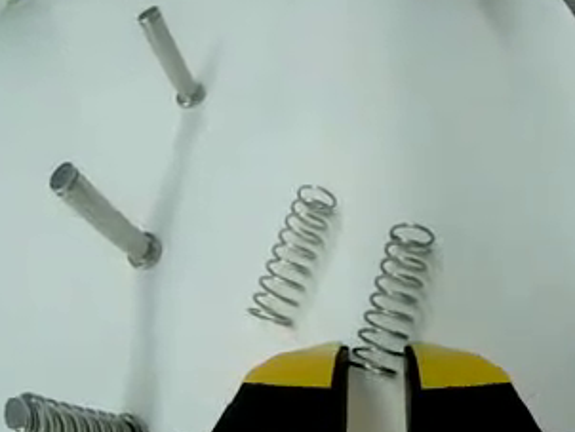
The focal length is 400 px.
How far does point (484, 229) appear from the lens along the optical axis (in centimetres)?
13.7

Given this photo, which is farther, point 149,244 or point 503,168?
point 149,244

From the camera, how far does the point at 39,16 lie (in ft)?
1.325

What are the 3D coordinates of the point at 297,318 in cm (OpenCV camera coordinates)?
(0.3, 3.7, 14.1)

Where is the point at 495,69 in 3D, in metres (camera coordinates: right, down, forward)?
(0.103, -0.073, 0.173)

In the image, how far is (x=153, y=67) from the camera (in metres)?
0.245

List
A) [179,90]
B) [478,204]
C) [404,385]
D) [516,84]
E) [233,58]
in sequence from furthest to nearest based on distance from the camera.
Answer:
[233,58] > [179,90] > [516,84] > [478,204] > [404,385]

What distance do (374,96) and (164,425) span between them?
0.171 meters

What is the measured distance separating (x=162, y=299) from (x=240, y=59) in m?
0.142

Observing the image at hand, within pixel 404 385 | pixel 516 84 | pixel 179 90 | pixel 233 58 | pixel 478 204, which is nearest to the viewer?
pixel 404 385

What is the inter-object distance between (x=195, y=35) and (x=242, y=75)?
7.1cm

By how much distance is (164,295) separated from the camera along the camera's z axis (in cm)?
15.9

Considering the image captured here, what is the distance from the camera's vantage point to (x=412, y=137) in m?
0.166

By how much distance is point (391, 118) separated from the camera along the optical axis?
17.4 centimetres

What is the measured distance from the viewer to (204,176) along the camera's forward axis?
185 millimetres

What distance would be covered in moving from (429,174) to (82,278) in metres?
0.165

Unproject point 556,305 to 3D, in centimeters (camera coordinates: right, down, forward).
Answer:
(9.1, 3.4, 11.5)

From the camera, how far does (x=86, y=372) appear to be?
151 mm

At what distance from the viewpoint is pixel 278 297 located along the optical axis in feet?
0.481

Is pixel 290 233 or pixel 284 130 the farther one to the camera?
pixel 284 130

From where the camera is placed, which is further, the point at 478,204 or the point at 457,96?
the point at 457,96

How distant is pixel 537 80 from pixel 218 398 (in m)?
0.202

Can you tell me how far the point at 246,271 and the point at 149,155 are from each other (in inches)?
3.56
